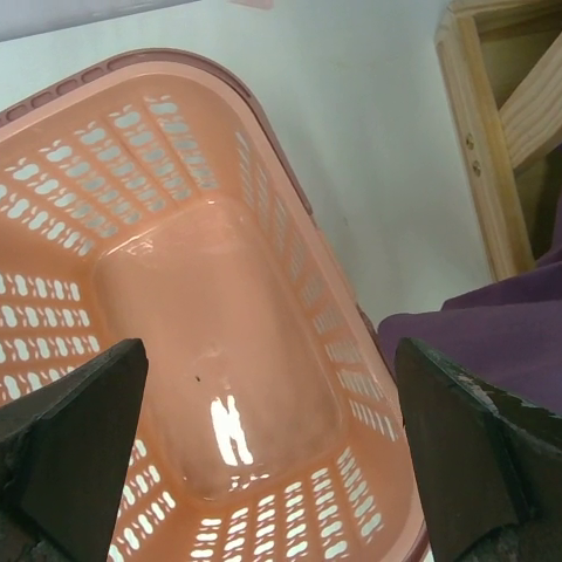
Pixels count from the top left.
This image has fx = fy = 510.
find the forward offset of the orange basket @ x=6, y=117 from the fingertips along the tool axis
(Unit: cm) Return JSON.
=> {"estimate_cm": 14.3}
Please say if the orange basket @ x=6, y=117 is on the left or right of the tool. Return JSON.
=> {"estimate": "left"}
